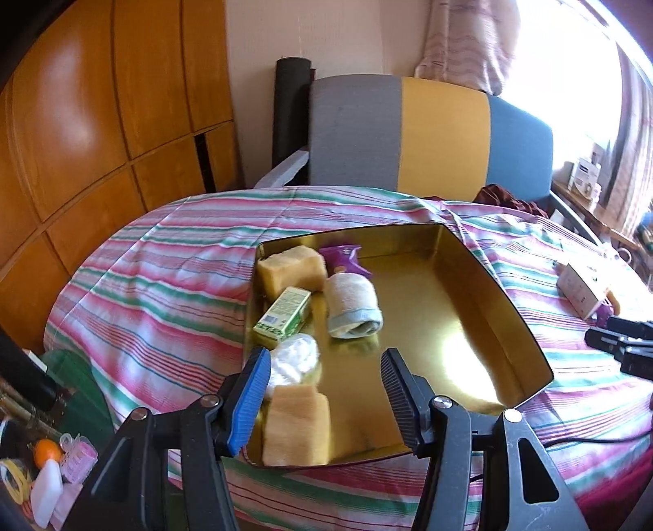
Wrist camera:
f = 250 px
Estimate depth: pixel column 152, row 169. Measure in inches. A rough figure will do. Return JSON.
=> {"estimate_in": 27}
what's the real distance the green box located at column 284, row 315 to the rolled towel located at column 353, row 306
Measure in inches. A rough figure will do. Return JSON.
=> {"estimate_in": 3}
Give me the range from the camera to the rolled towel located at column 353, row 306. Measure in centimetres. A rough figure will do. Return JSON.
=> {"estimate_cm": 25}
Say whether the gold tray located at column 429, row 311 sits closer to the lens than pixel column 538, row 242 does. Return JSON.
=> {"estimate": true}
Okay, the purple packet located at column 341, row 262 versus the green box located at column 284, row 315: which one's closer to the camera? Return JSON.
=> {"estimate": "green box"}
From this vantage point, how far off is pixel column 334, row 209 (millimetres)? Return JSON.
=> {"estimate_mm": 486}
